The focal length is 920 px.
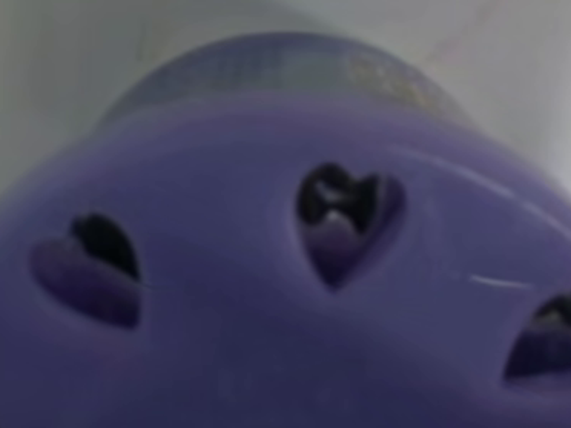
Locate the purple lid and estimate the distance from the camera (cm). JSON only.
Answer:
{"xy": [297, 329], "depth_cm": 7.6}

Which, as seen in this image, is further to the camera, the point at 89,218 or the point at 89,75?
the point at 89,75

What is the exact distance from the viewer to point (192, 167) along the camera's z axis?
0.236 ft

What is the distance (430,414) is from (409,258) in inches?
0.55

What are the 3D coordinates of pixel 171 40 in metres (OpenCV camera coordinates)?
(-0.016, -0.024, 0.129)

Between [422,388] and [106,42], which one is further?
[106,42]

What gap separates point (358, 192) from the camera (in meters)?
0.08

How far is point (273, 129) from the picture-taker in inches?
2.84

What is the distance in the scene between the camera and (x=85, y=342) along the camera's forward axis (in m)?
0.08

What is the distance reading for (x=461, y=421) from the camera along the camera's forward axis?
80mm

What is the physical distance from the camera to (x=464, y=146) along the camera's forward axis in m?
0.07

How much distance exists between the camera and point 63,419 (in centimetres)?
7.9

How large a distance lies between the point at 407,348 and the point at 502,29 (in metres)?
0.07

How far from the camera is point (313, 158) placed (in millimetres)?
73

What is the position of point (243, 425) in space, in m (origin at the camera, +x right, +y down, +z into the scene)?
(-0.004, 0.018, 0.079)
